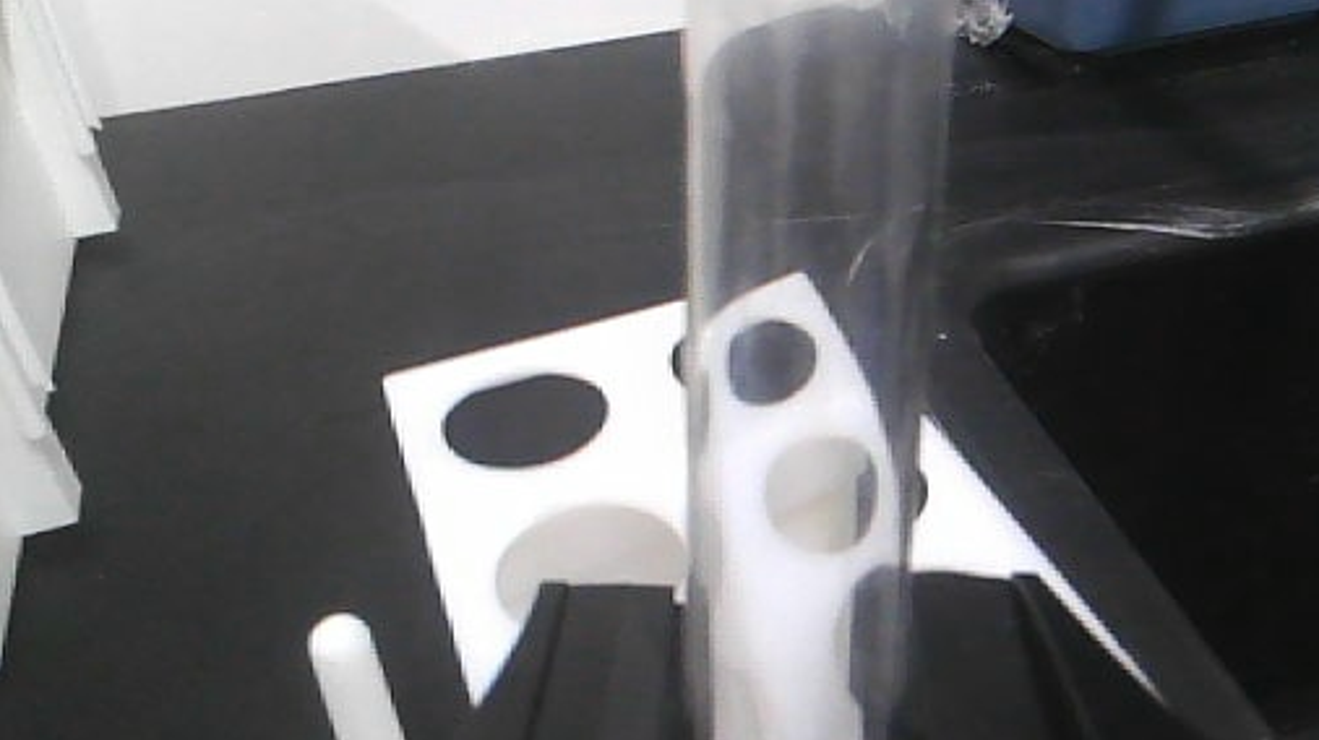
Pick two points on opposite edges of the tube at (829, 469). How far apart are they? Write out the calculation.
Real size ≈ 1.7 cm
Endpoints: (692, 462), (913, 474)
Size in the image = sqrt((913 - 692)^2 + (474 - 462)^2) = 221 px
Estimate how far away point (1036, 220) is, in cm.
40.7
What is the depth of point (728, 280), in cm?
9.3
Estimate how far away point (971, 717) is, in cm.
9.6
